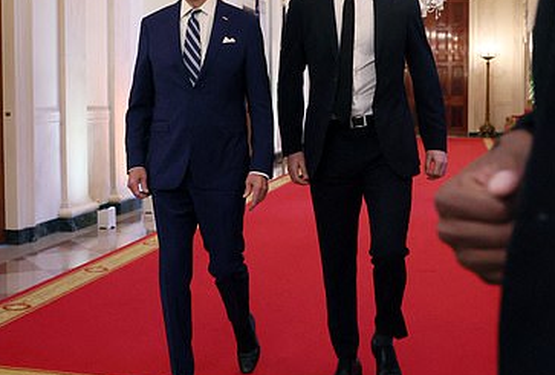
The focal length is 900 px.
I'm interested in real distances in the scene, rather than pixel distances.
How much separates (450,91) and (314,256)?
16.6m

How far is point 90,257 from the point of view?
6086mm

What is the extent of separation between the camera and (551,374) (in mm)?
661

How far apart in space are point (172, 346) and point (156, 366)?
57cm

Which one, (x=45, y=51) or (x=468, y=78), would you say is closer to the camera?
(x=45, y=51)

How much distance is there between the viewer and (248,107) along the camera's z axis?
3.19 meters

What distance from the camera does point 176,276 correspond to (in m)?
3.04

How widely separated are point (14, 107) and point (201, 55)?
395 centimetres

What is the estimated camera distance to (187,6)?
3121mm

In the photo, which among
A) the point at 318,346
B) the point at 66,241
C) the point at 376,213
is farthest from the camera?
the point at 66,241

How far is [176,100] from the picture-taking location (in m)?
3.08

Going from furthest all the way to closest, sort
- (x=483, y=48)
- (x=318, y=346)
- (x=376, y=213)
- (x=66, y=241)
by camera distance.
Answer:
1. (x=483, y=48)
2. (x=66, y=241)
3. (x=318, y=346)
4. (x=376, y=213)

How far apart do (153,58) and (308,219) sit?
486 cm

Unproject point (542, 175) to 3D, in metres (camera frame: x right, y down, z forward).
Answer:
(0.19, -0.01, 0.64)

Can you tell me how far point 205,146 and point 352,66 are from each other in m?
0.57

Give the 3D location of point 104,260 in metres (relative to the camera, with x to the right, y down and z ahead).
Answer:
(-1.14, 0.48, 5.91)

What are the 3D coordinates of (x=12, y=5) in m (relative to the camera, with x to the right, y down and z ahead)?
(-1.96, -1.35, 6.55)

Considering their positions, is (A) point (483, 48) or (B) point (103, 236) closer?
(B) point (103, 236)

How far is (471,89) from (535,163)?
21559 mm

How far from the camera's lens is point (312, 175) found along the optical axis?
3.11m

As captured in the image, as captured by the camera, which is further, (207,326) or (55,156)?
(55,156)

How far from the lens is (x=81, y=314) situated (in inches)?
175

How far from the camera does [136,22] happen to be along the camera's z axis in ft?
29.0
